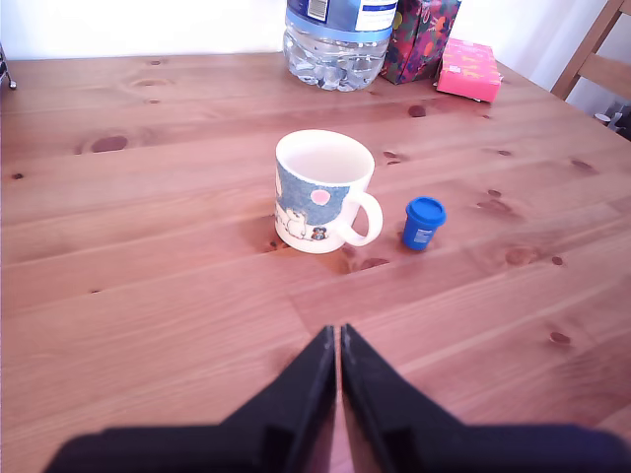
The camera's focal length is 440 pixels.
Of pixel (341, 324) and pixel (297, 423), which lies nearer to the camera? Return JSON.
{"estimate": "pixel (297, 423)"}

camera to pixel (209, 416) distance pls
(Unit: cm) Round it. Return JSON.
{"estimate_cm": 28}

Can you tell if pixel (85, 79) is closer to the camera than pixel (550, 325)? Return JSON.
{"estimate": false}

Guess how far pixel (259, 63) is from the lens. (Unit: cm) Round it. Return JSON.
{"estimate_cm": 68}

